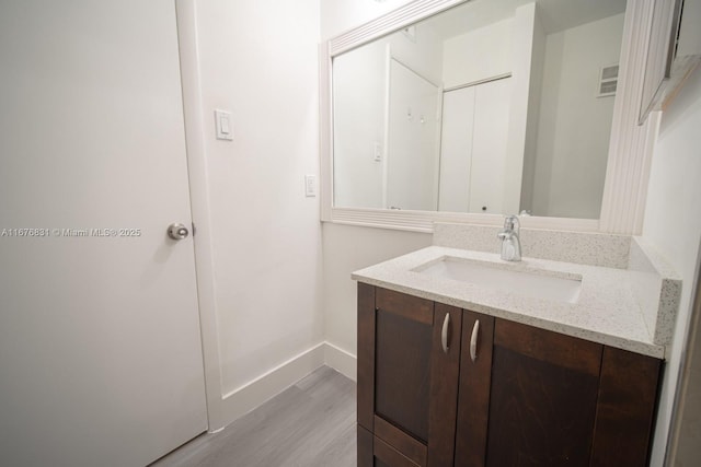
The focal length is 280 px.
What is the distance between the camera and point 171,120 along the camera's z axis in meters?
1.09

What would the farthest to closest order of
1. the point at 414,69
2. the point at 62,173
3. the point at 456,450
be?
the point at 414,69
the point at 62,173
the point at 456,450

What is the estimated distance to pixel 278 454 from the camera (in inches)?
47.9

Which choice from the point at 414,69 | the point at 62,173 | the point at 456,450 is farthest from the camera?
the point at 414,69

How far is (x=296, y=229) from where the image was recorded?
5.32ft

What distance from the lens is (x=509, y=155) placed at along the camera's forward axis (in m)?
1.19

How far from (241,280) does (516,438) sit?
1.18 meters

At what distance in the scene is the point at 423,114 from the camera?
153 cm

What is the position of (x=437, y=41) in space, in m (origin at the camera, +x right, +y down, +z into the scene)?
(0.41, -0.92, 1.35)

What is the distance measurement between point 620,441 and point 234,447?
53.4 inches

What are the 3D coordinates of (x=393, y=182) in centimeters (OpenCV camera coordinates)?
(25, -30, 165)

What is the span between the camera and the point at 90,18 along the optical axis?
898 mm

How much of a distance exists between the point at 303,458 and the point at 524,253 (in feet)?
4.04

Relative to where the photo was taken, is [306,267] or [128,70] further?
[306,267]

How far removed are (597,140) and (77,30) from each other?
171 cm

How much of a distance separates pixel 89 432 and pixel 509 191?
1813 millimetres

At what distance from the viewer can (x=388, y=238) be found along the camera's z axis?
4.87 ft

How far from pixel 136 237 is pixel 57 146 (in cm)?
35

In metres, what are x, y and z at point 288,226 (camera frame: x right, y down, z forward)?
(-0.34, -0.04, 1.58)

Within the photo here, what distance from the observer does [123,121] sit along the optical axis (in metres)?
0.98

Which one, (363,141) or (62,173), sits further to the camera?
(363,141)

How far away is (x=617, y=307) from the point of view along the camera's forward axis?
0.63 meters

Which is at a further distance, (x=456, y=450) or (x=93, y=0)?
(x=93, y=0)
